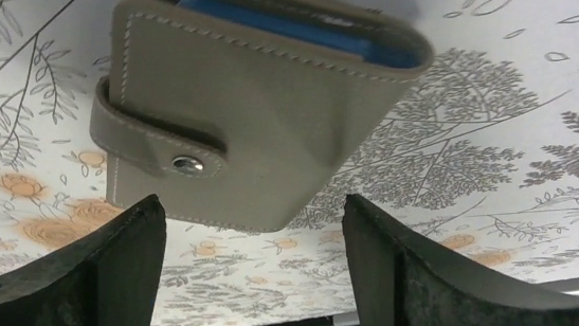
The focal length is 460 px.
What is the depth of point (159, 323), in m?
0.419
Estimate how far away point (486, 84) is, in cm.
14.2
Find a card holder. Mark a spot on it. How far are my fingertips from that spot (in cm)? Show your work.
Where the fingertips would meet: at (253, 200), depth ≈ 14.9 cm
Card holder: at (237, 109), depth ≈ 12.2 cm
Ahead = object depth − fingertip depth = 12.2 − 14.9 = -2.7 cm
Right of the fingertips ≈ -0.4 cm
Down from the fingertips ≈ -2.7 cm
Total distance = √(ahead² + right² + down²) = √((-2.7)² + (-0.4)² + (-2.7)²) = 3.8 cm
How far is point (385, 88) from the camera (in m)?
0.115
